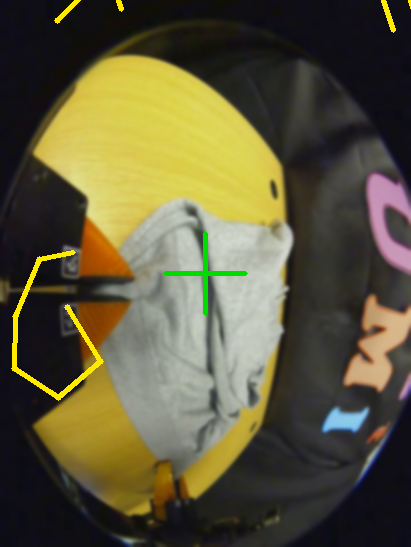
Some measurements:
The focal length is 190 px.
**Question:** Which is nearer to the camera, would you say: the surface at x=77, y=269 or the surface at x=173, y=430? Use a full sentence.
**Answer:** In the depth comparison of the surface at x=77, y=269 and the surface at x=173, y=430, the closer one is the surface at x=77, y=269.

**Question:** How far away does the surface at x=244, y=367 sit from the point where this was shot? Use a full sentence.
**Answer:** Seen from the camera, the surface at x=244, y=367 lies at a depth of 0.289 m.

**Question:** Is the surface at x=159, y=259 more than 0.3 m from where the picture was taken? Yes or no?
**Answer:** No

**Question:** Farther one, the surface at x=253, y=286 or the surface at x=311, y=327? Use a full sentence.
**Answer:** Of the surface at x=253, y=286 and the surface at x=311, y=327, the one farther from the camera is the surface at x=311, y=327.

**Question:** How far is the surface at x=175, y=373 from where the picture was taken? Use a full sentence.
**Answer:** The depth at the surface at x=175, y=373 is 0.174 m.

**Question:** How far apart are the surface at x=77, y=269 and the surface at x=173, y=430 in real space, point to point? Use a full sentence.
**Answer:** The real-world distance between the surface at x=77, y=269 and the surface at x=173, y=430 is approximately 0.244 m.

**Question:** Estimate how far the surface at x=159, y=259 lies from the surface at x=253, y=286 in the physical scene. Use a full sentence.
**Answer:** The 3D distance between the surface at x=253, y=286 and the surface at x=159, y=259 comes to 0.137 m.

